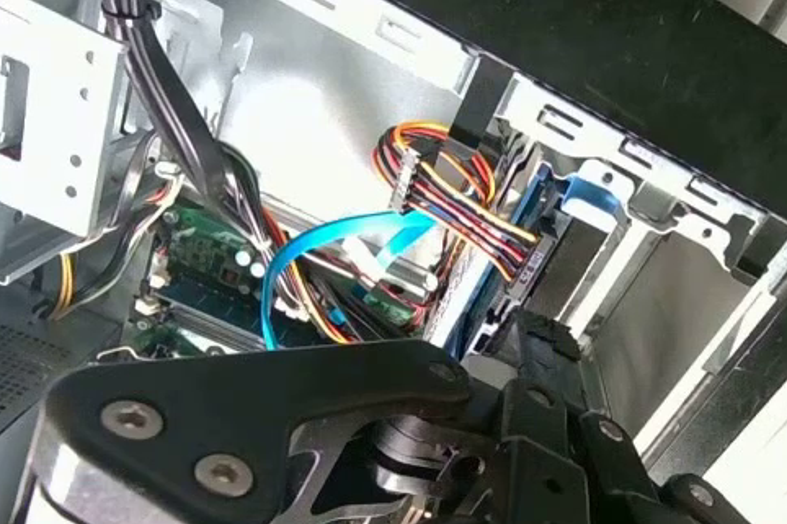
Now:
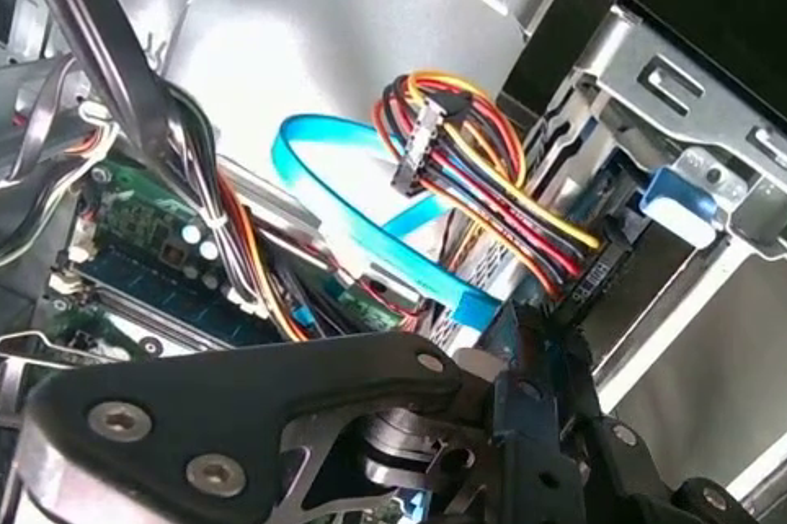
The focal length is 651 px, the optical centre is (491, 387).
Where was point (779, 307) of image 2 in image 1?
[712, 274]
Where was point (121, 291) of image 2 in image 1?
[192, 308]
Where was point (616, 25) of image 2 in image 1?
[516, 86]
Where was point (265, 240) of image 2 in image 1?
[302, 257]
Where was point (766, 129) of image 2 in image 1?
[631, 144]
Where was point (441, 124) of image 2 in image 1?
[418, 163]
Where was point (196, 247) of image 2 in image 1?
[247, 268]
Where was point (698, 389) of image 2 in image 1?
[658, 348]
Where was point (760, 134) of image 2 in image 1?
[627, 147]
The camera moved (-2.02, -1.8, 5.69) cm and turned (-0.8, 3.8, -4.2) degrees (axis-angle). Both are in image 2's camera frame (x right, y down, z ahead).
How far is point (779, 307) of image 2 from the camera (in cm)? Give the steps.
Same point in image 1: (712, 274)
Lens distortion: small
Corrected for the turn = (712, 274) rotated by (0.8, -3.8, 4.2) degrees = (673, 282)
Parallax in x = 673 − 779 = -106 px
Pixels from centre = 673 − 491 = 182 px
Depth = (focal length × move right − pixels from centre × move ahead) ÷ parallax = (651 × (-2.02) − 182 × 5.69) ÷ (-106) = (-1315.02 − 1035.58) ÷ (-106) = -2350.6 ÷ (-106) = 22.2 cm
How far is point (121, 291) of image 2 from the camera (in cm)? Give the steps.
Same point in image 1: (192, 308)
Lens distortion: small
Corrected for the turn = (192, 308) rotated by (0.8, -3.8, 4.2) degrees = (145, 272)
Parallax in x = 145 − 121 = 24 px
Pixels from centre = 145 − 491 = -346 px
Depth = (focal length × move right − pixels from centre × move ahead) ÷ parallax = (651 × (-2.02) − (-346) × 5.69) ÷ 24 = (-1315.02 − (-1968.74)) ÷ 24 = 653.72 ÷ 24 = 27.2 cm
